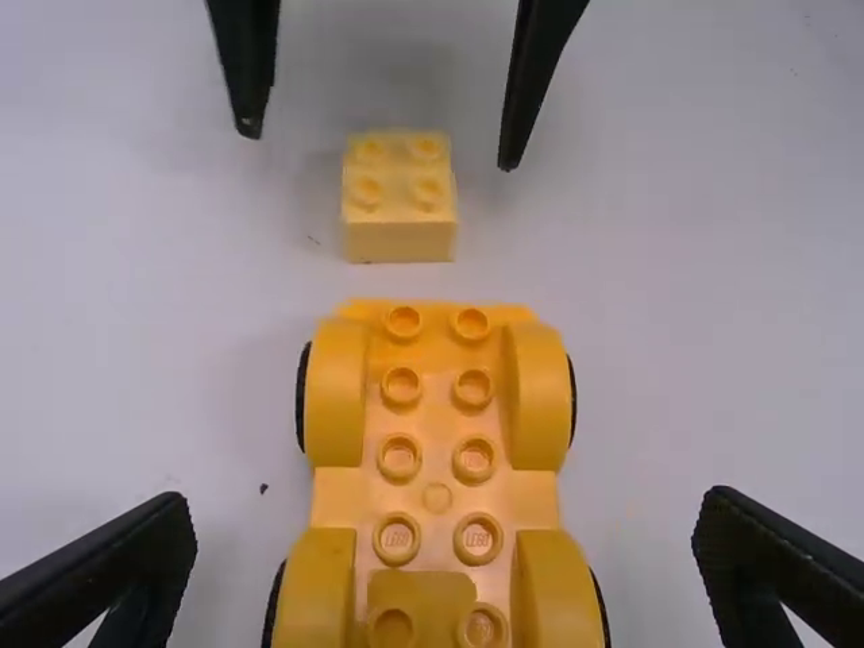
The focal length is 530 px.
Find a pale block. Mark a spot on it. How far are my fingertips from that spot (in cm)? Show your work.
Where the fingertips would meet: at (446, 520), depth: about 9.5 cm
Pale block: at (400, 204), depth: about 14.7 cm
Ahead = object depth - fingertip depth = 14.7 - 9.5 = 5.2 cm
Right of the fingertips: about -1.3 cm
Down from the fingertips: about -6.9 cm
Total distance = sqrt(ahead^2 + right^2 + down^2) = sqrt(5.2^2 + (-1.3)^2 + (-6.9)^2) = 8.7 cm
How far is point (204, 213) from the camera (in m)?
0.164
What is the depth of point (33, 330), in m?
0.141
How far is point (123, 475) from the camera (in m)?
0.124
